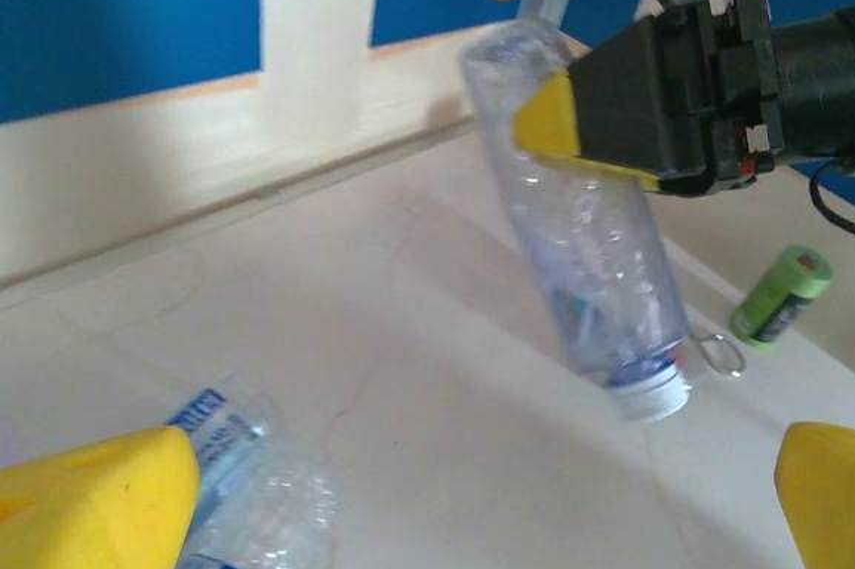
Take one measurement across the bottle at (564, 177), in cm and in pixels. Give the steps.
Actual size ≈ 18.6 cm
Endpoints: (500, 28), (666, 415)
Size in pixels = sqrt((666 - 500)^2 + (415 - 28)^2) = 421 px
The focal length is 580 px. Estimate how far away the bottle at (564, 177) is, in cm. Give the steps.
Distance = focal length * actual size / size in pixels = 580 * 18.6 / 421 = 25.6 cm
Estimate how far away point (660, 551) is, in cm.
42.6
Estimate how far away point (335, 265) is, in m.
0.56
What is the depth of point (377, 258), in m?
0.58
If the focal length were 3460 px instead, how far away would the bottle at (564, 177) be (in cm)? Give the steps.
Distance = focal length * actual size / size in pixels = 3460 * 18.6 / 421 = 152.9 cm
